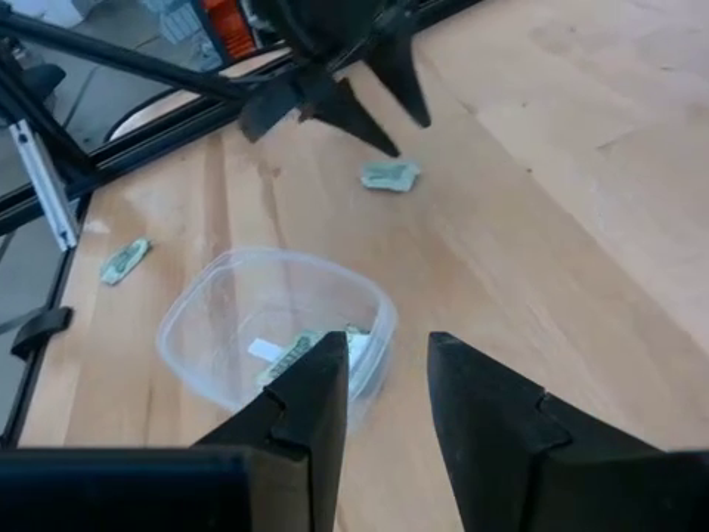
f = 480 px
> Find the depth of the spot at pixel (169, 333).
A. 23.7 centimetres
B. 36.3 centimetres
B
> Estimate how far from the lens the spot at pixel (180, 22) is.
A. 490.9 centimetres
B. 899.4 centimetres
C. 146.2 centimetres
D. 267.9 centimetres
D
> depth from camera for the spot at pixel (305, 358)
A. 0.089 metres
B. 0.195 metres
A
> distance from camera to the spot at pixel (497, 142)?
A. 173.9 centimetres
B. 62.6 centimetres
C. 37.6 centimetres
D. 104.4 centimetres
C
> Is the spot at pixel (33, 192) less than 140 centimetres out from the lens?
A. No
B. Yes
B
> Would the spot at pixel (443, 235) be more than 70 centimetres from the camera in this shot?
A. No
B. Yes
A
